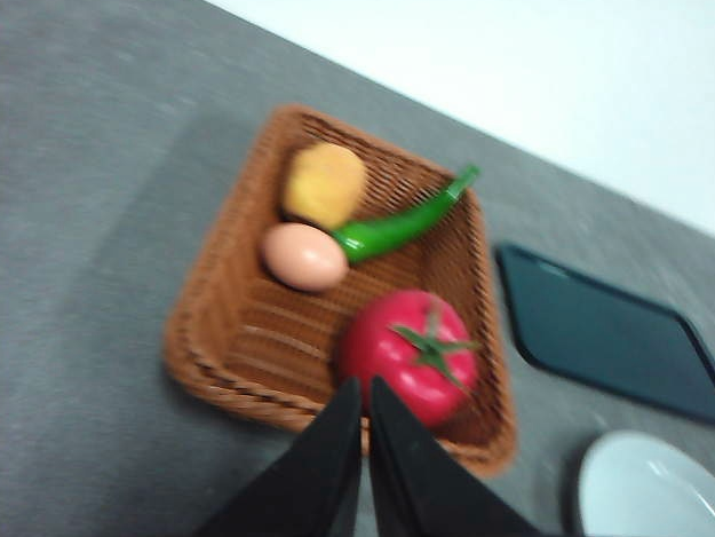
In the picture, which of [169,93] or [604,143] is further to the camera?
[604,143]

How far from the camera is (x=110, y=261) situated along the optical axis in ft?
1.089

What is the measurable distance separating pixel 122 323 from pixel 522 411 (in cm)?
28.9

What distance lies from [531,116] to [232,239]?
0.592 meters

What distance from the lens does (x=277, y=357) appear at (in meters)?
0.324

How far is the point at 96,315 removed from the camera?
0.994 feet

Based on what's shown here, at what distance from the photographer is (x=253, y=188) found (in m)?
0.341

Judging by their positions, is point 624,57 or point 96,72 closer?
point 96,72

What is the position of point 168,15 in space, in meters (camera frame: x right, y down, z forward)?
(-0.213, -0.286, 0.592)

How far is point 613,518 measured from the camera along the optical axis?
1.177 feet

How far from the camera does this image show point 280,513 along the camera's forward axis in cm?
7.2

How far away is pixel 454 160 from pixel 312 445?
0.600 m

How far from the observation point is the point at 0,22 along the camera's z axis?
1.481ft

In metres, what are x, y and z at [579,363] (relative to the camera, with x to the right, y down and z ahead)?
(0.198, 0.085, 0.462)

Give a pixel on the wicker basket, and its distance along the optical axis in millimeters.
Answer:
[220, 325], 299 millimeters

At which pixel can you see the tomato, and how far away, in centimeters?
(410, 356), 28.4 centimeters

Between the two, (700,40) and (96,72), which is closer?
(96,72)

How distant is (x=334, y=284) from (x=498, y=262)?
9.20 inches

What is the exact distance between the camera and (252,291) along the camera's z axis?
0.348 meters

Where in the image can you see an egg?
[303, 254]
